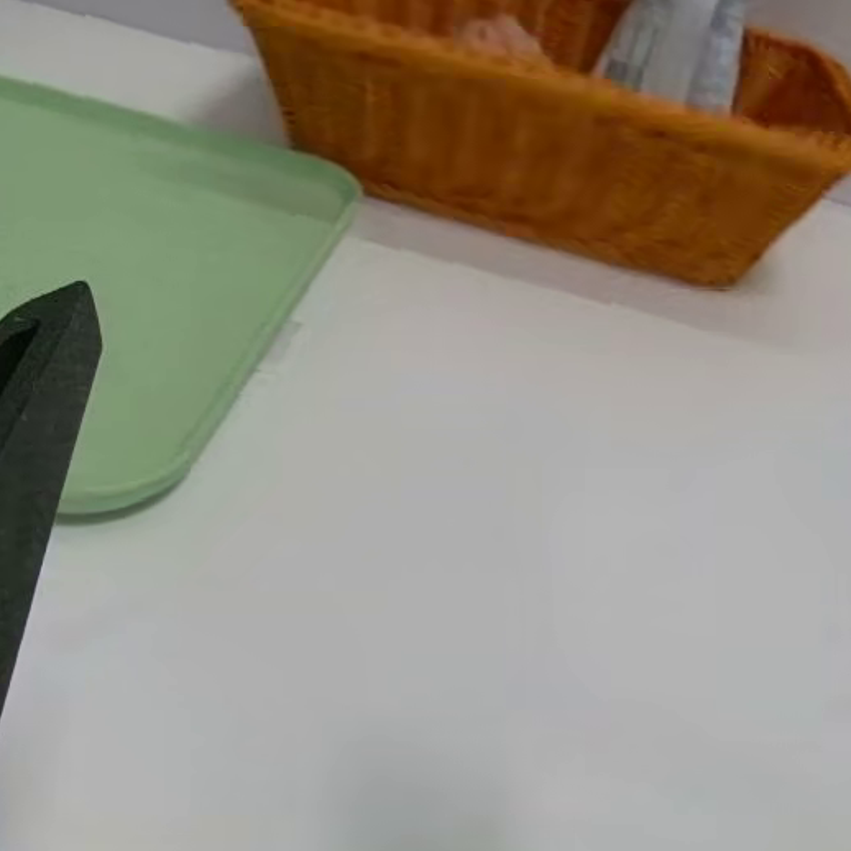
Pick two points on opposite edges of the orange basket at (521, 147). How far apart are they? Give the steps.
Physical size ≈ 25.4 cm
Edges: (250, 30), (831, 186)
Apparent size = √((831 - 250)² + (186 - 30)²) = 602 px
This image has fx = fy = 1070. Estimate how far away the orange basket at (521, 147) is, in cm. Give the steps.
Depth = focal length × physical size / apparent size = 1070 × 25.4 / 602 = 45.1 cm
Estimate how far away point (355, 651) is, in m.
0.277
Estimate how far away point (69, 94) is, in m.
0.513
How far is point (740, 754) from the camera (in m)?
0.272
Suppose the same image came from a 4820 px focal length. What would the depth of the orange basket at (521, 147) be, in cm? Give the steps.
Depth = focal length × physical size / apparent size = 4820 × 25.4 / 602 = 203.4 cm
